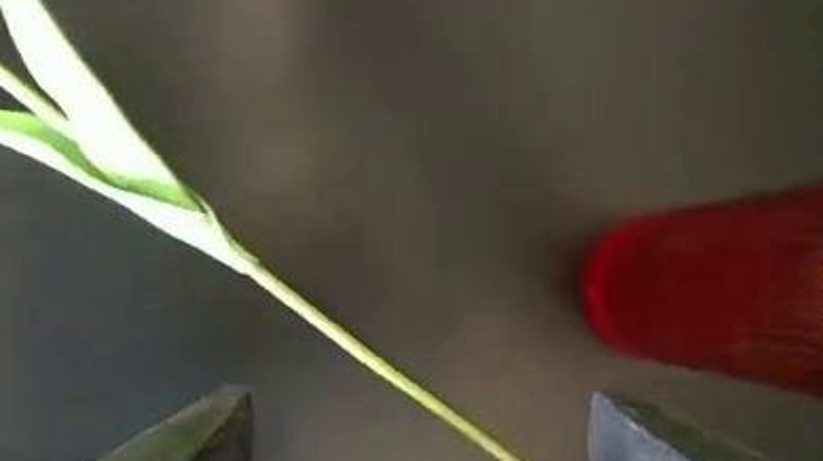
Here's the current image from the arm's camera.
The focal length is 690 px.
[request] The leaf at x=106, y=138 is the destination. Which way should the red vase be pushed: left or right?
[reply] left
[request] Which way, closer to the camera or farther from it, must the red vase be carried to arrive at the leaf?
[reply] farther
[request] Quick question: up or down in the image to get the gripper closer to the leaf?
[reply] up
